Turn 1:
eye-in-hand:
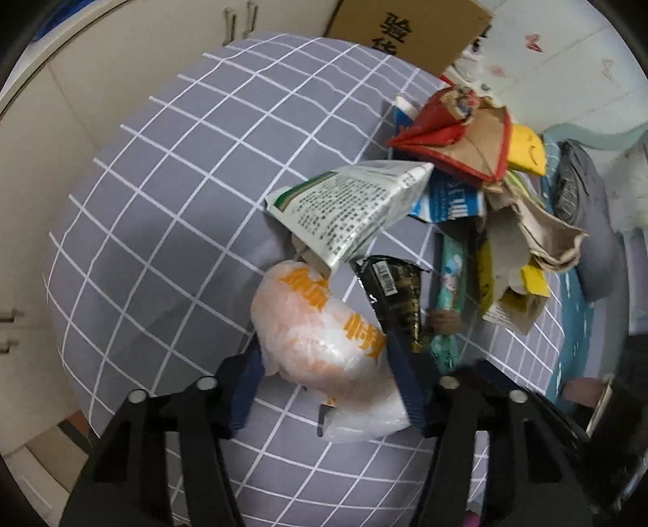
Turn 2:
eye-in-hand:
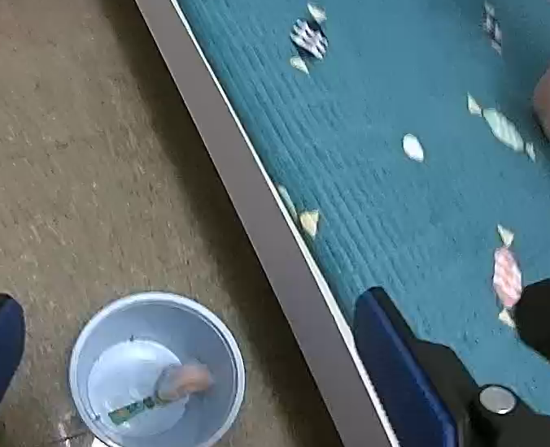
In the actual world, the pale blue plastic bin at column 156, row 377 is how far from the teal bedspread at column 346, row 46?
68.0 centimeters
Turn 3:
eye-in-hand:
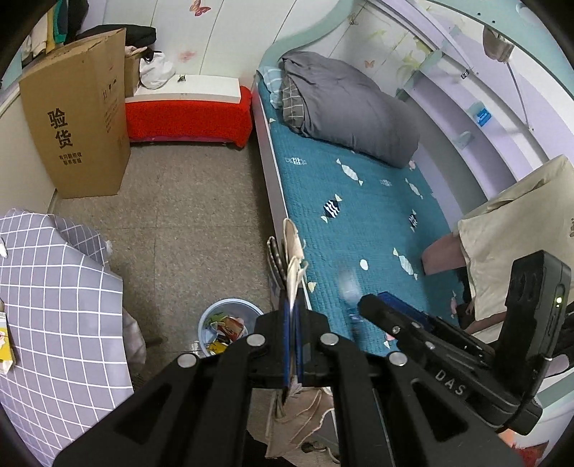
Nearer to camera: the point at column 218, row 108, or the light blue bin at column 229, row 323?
the light blue bin at column 229, row 323
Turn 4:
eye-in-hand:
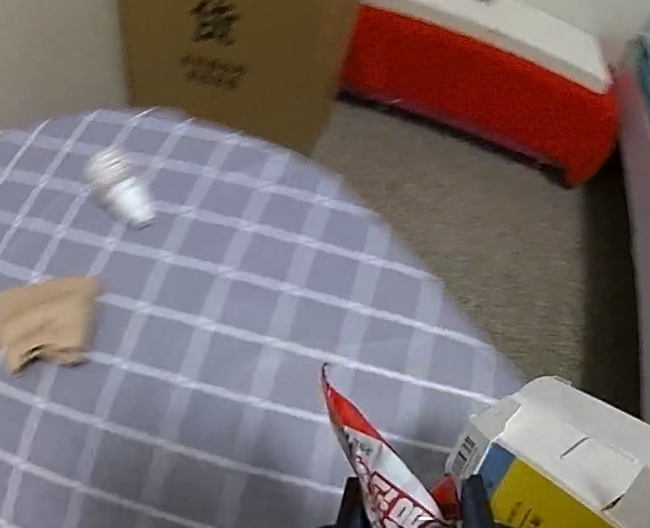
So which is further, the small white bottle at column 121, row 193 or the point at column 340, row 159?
the point at column 340, row 159
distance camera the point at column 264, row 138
112.3 centimeters
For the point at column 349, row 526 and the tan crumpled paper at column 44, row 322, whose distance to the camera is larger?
the tan crumpled paper at column 44, row 322
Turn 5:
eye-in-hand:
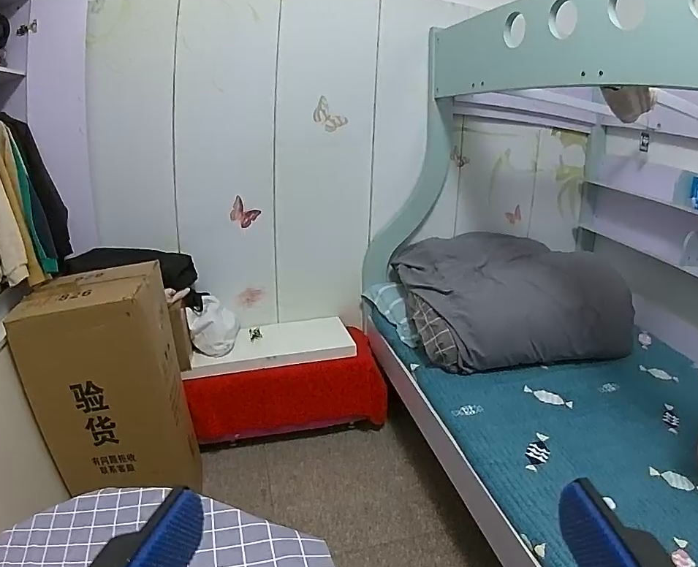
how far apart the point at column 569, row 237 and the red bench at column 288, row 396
160.2 centimeters
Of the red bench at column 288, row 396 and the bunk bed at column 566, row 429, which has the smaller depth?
the bunk bed
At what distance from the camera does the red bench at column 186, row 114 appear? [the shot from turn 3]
99.2 centimeters
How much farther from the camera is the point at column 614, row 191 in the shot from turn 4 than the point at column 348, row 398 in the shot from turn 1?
134.7 centimeters
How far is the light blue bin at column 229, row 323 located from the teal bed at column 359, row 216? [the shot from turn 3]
68.4 centimeters
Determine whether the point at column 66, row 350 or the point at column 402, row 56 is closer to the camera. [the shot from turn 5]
the point at column 66, row 350
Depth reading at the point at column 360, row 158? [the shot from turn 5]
181.1 centimeters
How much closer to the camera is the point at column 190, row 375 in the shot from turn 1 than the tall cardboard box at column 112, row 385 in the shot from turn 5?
99.3 centimeters
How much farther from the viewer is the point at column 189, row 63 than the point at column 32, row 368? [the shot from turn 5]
50.4 centimeters
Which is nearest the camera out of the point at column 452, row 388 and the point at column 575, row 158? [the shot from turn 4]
the point at column 452, row 388
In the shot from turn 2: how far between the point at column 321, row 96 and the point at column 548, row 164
51.0 centimeters
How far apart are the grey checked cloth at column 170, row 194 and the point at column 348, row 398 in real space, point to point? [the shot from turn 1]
15.2 centimeters
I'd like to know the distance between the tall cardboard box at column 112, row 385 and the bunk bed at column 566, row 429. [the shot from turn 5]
129.0 centimeters
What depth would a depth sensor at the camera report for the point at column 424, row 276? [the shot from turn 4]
29.3 centimeters
